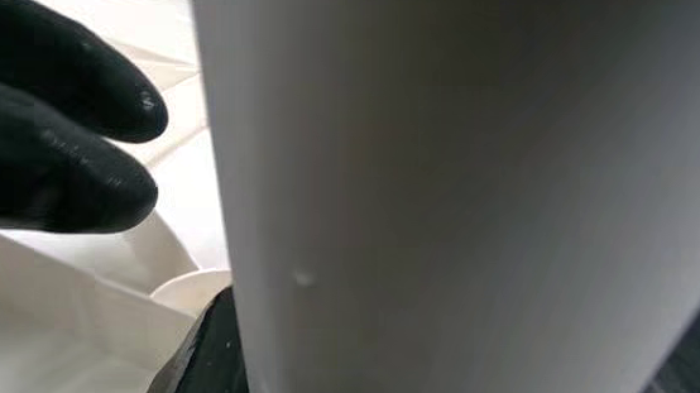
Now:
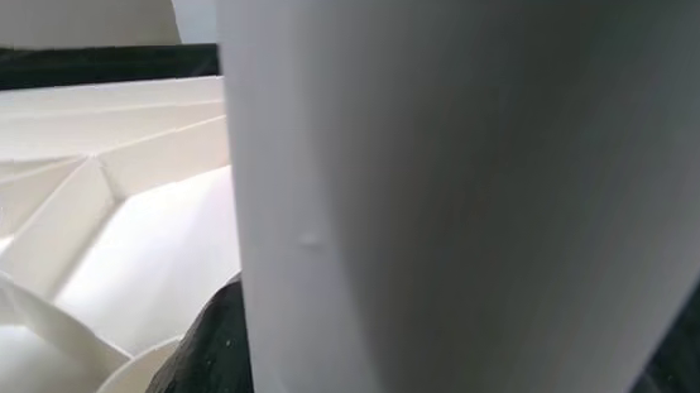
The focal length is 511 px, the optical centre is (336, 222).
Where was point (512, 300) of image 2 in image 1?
out of view
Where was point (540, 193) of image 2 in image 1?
out of view
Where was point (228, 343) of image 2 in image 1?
on the gripper
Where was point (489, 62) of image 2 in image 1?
out of view
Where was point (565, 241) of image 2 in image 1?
out of view
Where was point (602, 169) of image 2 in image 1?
out of view
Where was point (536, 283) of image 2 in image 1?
out of view
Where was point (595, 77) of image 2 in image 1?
out of view
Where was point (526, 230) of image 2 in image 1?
out of view
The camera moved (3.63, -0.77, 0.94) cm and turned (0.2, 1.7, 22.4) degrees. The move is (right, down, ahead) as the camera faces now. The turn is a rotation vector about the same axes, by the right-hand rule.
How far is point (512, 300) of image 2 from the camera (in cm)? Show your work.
Match in image 1: out of view, so can't triangulate
Depth by eye: about 5.0 cm
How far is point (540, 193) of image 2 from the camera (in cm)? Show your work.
Match in image 1: out of view, so can't triangulate
Depth by eye: about 4.6 cm
